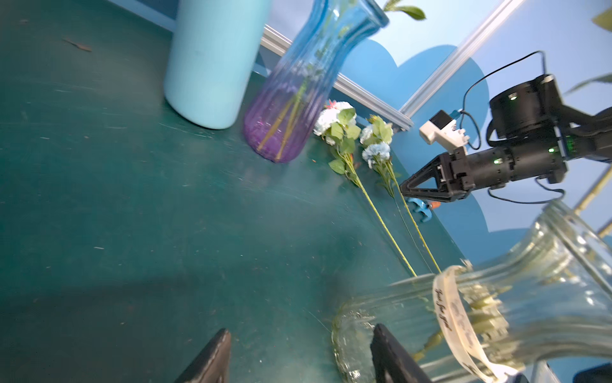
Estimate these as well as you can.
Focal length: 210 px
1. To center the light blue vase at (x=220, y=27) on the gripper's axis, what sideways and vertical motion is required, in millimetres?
The gripper should go 83 mm left and 140 mm up.
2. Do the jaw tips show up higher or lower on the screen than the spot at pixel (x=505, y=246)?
The jaw tips are lower in the photo.
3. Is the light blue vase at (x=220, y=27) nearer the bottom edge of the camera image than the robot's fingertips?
No.
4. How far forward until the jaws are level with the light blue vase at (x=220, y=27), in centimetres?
20.6 cm along the approach axis.
